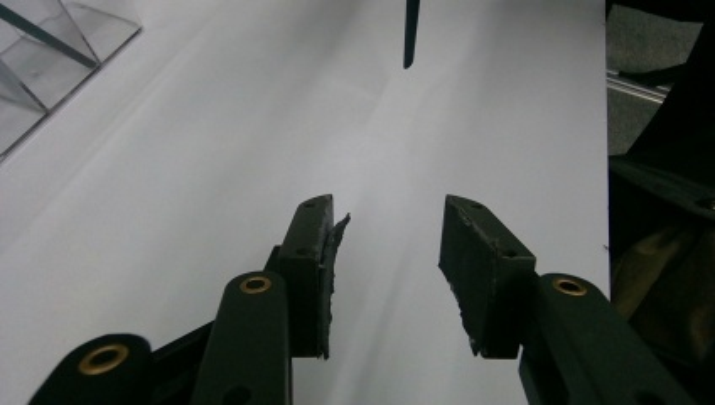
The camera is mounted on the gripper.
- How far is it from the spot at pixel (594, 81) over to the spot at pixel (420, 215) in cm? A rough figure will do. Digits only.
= 17
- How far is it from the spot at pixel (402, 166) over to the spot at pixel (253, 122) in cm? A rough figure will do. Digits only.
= 9
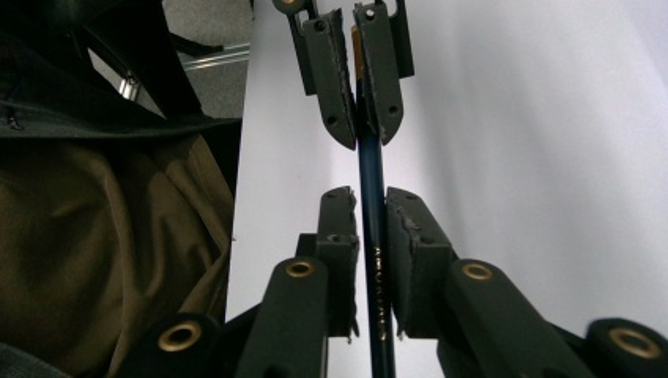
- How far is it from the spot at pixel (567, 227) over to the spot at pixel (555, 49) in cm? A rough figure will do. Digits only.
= 13
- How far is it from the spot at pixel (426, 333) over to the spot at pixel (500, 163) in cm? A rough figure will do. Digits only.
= 16
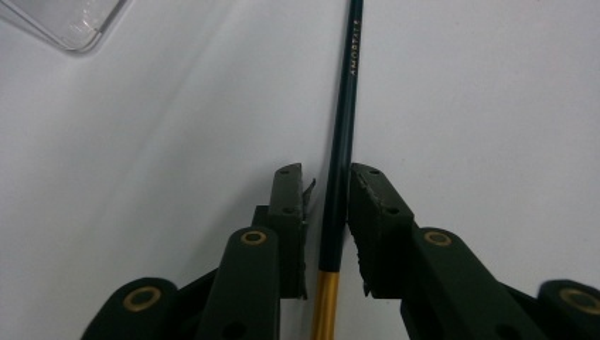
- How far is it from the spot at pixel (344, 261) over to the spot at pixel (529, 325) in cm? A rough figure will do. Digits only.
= 7
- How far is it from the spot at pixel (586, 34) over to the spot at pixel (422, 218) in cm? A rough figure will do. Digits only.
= 11
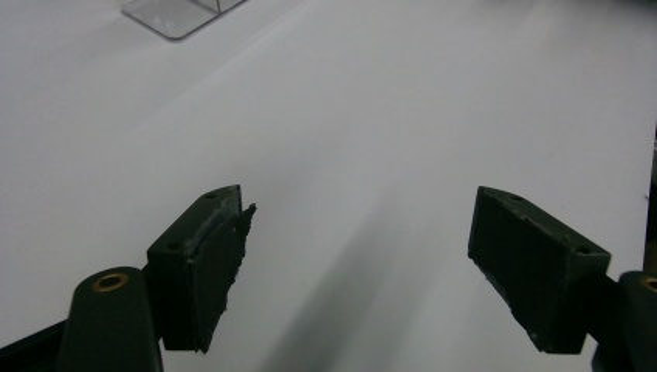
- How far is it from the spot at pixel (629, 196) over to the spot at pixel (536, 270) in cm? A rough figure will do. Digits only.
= 18
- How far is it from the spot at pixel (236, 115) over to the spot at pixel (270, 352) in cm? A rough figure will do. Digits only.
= 13
